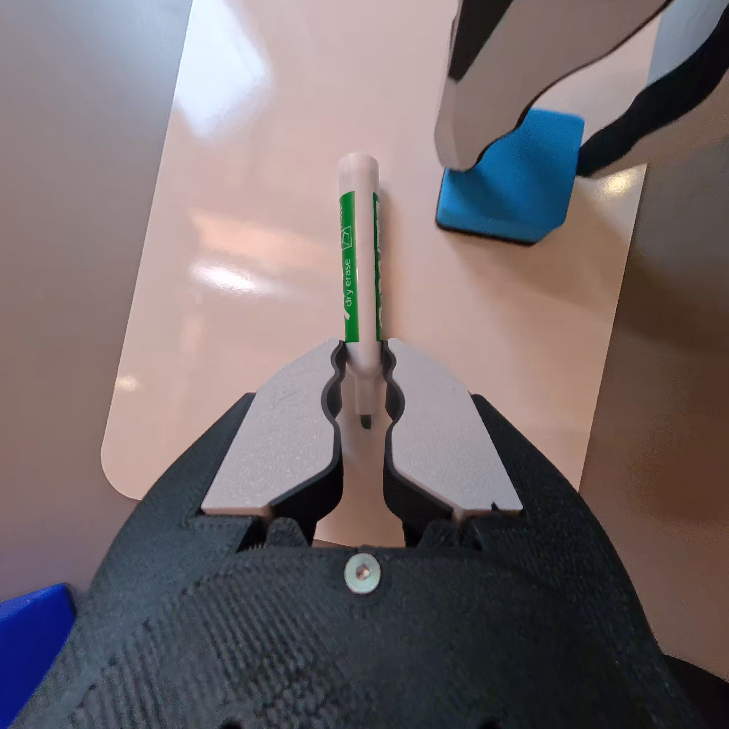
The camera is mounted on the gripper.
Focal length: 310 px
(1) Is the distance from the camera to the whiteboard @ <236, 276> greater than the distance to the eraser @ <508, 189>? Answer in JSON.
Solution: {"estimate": true}
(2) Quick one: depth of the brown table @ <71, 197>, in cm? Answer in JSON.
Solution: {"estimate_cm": 15.4}
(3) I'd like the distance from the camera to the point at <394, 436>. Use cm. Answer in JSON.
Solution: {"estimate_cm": 7.9}
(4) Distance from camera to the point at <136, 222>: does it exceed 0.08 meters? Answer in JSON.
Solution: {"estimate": true}
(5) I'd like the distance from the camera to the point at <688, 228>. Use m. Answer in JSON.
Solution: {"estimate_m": 0.145}
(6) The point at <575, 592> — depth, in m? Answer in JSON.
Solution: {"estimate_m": 0.051}
